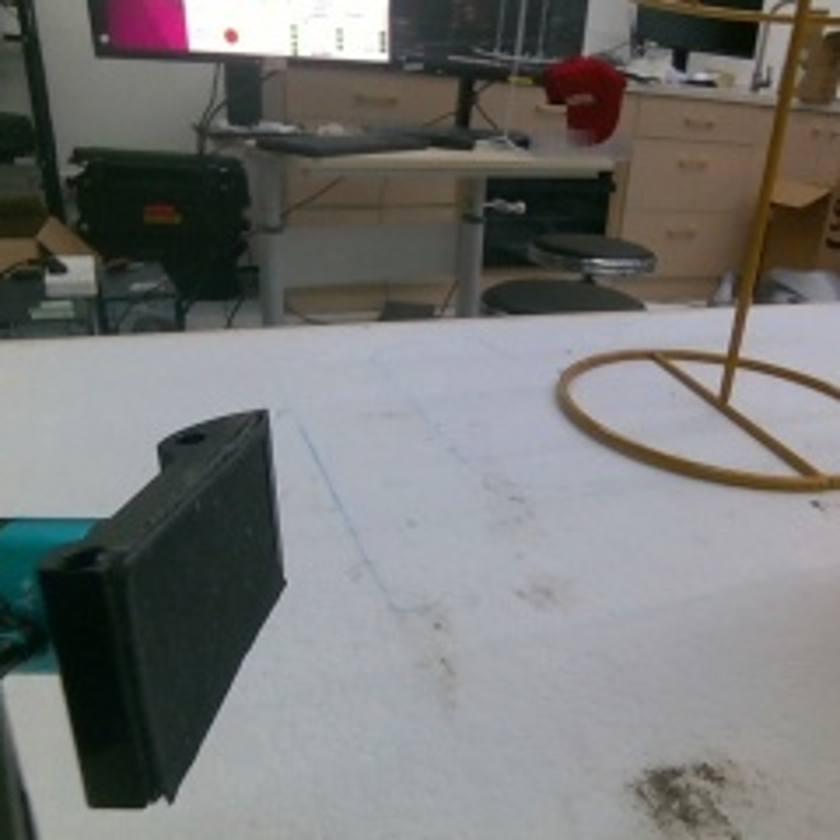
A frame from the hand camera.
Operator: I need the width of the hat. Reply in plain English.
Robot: Around 0.17 m, I'd say.
